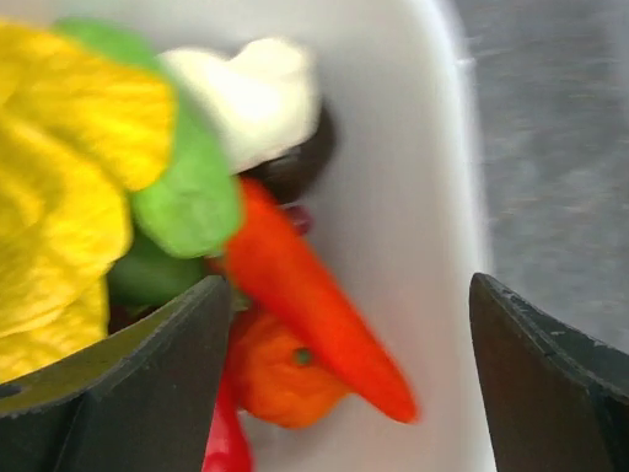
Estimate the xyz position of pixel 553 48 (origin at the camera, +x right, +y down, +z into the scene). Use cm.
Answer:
(17.3, -13.6, 36.8)

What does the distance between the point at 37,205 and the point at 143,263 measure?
0.175ft

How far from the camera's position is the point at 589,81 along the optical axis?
37.1cm

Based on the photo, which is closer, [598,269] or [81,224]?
[81,224]

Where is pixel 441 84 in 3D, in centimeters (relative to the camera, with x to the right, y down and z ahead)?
(4.8, -5.7, 19.4)

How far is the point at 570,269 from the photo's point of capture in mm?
353

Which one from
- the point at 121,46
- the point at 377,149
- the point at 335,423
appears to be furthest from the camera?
the point at 335,423

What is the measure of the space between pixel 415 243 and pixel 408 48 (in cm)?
7.8

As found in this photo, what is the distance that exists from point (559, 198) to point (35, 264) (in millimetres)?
316

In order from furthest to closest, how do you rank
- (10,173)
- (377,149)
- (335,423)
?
(335,423) > (377,149) > (10,173)

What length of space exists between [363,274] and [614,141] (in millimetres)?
236

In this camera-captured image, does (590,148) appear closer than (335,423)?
No

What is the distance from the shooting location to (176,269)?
0.786 ft

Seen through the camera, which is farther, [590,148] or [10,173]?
[590,148]

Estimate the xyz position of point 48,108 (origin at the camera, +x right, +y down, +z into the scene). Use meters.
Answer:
(-0.086, -0.042, 0.178)

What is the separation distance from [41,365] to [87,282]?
1.26 inches

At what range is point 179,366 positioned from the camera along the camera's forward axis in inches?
4.26

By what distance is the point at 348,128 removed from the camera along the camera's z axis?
0.915 feet

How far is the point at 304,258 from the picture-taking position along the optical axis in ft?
0.80

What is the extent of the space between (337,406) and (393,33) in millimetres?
184

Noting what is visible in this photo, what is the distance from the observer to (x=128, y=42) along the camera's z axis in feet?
0.75

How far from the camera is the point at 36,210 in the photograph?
18.5 cm

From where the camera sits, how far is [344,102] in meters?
0.27
